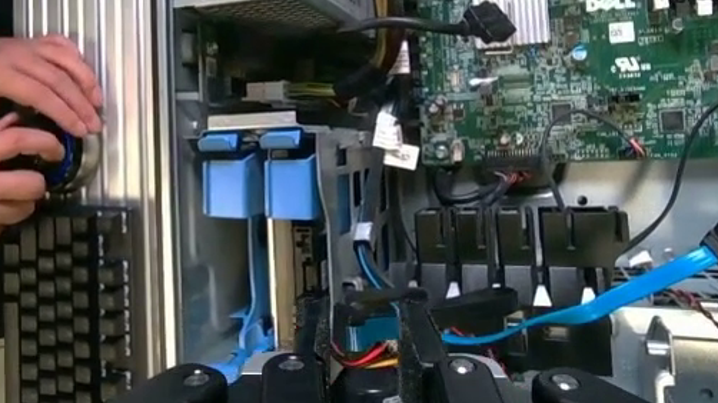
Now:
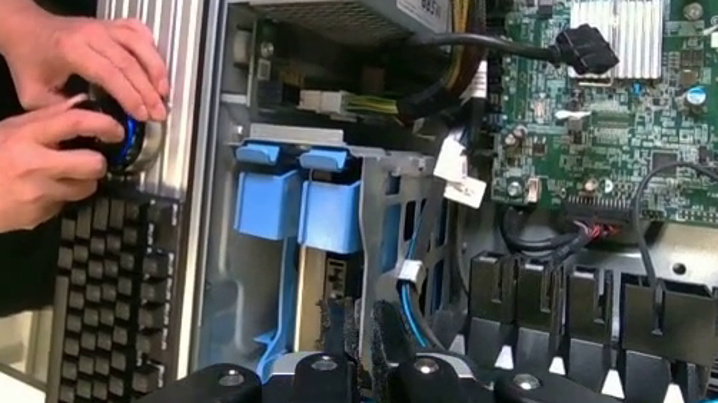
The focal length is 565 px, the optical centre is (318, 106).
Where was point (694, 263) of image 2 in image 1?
[593, 194]
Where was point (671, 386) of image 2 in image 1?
[586, 289]
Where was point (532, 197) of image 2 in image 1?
[457, 157]
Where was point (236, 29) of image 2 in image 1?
[182, 31]
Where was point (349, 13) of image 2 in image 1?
[286, 8]
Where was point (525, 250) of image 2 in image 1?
[457, 203]
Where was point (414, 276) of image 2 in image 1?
[367, 236]
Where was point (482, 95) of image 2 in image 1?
[407, 71]
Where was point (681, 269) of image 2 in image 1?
[584, 200]
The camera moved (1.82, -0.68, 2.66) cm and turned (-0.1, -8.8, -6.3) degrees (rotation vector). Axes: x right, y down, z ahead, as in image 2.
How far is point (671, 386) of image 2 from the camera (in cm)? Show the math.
Match in image 1: (586, 289)
Lens distortion: small
Corrected for the turn = (586, 289) rotated by (0.1, 8.8, 6.3) degrees = (677, 340)
Shift in y = 340 - 386 = -46 px
Pixels from centre = 340 - 106 = 234 px
Depth = (focal length * move down - pixels from centre * move ahead) / shift = (565 * (-0.68) - 234 * 2.66) / (-46) = (-384.2 - 622.44) / (-46) = -1006.64 / (-46) = 21.9 cm
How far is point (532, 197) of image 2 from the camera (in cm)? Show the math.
Match in image 1: (457, 157)
Lens distortion: small
Corrected for the turn = (457, 157) rotated by (0.1, 8.8, 6.3) degrees = (546, 179)
Shift in y = 179 - 197 = -18 px
Pixels from centre = 179 - 106 = 73 px
Depth = (focal length * move down - pixels from centre * move ahead) / shift = (565 * (-0.68) - 73 * 2.66) / (-18) = (-384.2 - 194.18) / (-18) = -578.38 / (-18) = 32.1 cm
